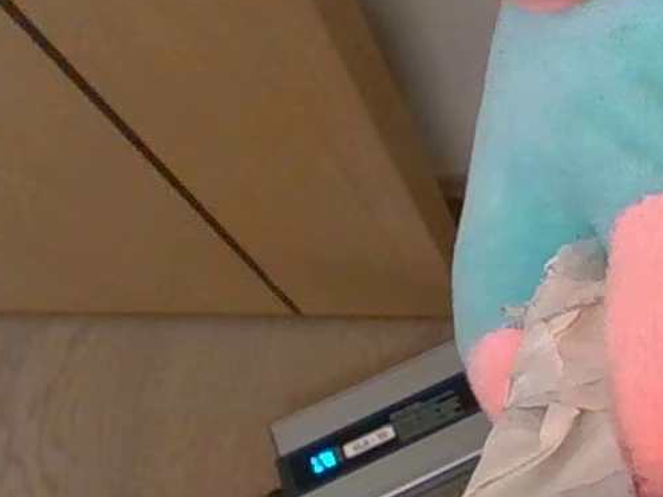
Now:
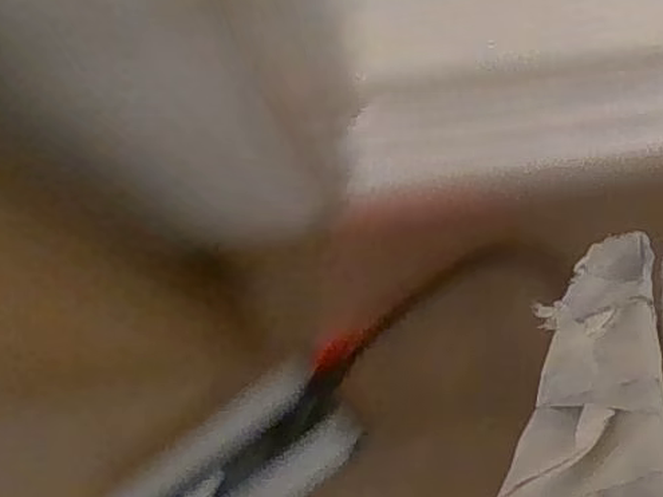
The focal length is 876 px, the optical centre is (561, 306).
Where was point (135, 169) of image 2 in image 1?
[393, 21]
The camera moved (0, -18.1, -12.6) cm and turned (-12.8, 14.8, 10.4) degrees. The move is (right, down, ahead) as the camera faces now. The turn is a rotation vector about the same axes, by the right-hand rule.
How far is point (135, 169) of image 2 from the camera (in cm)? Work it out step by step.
Match in image 1: (393, 21)
Lens distortion: small
Without the rotation = (393, 21) rotated by (12.8, -14.8, -10.4) degrees = (24, -194)
Disparity in y = -194 - 169 = -363 px
Pixels from centre = -194 - 306 = -500 px
Depth = (focal length * move down - pixels from centre * move ahead) / disparity = (876 * (-18.1) - (-500) * (-12.6)) / (-363) = (-15855.6 - 6300) / (-363) = -22155.6 / (-363) = 61.0 cm
